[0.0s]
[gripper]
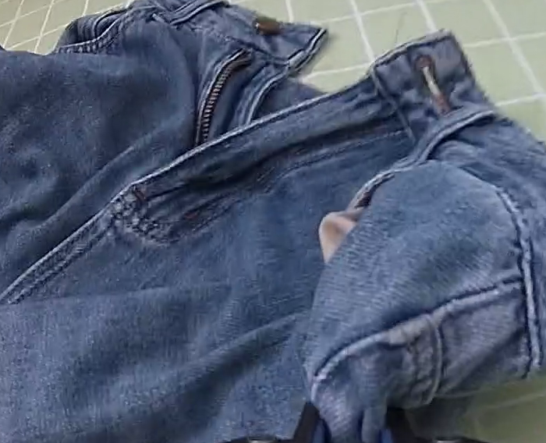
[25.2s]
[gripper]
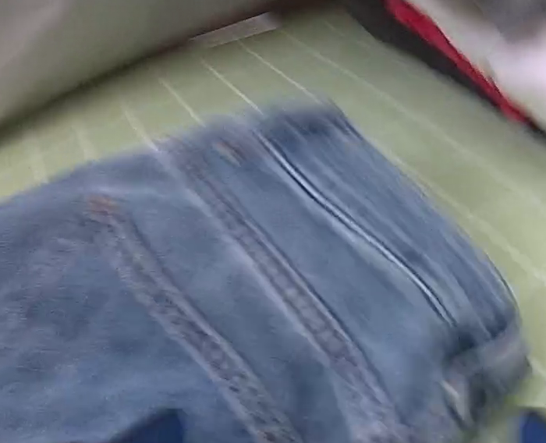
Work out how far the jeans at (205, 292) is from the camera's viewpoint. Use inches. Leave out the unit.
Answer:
8.1
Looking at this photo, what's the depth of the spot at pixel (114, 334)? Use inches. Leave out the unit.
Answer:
8.2
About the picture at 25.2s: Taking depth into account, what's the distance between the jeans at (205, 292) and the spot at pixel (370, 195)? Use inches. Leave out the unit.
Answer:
2.8
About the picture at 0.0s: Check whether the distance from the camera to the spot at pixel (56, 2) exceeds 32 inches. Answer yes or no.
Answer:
No.
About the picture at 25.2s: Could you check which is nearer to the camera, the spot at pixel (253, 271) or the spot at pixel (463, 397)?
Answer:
spot at pixel (463, 397)
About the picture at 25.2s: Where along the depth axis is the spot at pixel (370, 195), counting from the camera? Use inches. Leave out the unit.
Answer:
8.5
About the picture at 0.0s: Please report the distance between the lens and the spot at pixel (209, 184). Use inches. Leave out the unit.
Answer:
9.9
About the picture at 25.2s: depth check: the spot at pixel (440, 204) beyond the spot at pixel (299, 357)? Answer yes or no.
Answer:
Yes.
